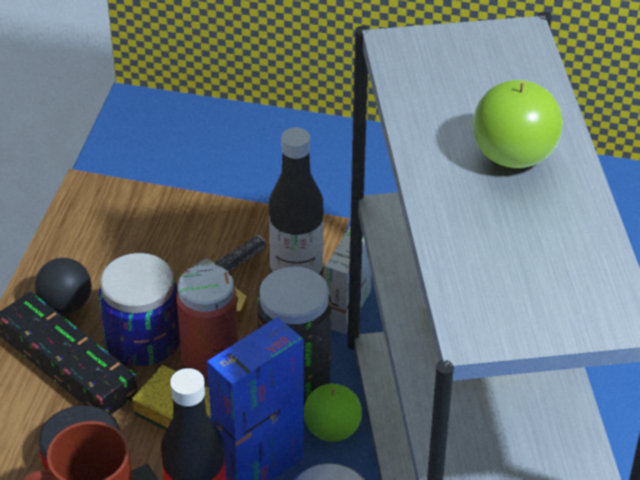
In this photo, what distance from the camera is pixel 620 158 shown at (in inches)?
82.34

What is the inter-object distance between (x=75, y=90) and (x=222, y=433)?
1676mm

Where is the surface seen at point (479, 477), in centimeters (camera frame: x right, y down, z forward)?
(13.9, 20.6, 145.5)

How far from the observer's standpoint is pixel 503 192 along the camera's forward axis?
1.402m

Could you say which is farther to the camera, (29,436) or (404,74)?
(29,436)

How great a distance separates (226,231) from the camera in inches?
78.54

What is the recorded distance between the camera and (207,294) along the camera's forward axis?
1.754 m

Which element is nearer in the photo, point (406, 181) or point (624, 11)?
point (406, 181)

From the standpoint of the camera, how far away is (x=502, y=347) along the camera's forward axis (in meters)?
1.279

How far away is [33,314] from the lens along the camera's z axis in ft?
6.069

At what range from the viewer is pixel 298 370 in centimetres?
164.8

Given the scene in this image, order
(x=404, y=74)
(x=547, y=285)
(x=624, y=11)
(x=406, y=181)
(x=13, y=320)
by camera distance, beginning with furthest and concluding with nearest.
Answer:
(x=624, y=11) > (x=13, y=320) > (x=404, y=74) > (x=406, y=181) > (x=547, y=285)

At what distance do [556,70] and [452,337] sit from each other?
0.343 meters

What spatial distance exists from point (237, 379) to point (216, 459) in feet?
0.255

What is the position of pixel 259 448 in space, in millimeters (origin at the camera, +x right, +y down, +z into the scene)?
(-61, 209, 1681)

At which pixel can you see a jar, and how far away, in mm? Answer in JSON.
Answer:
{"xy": [139, 309], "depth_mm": 1778}

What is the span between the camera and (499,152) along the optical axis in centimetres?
138.9

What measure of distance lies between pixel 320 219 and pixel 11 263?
118.4 centimetres
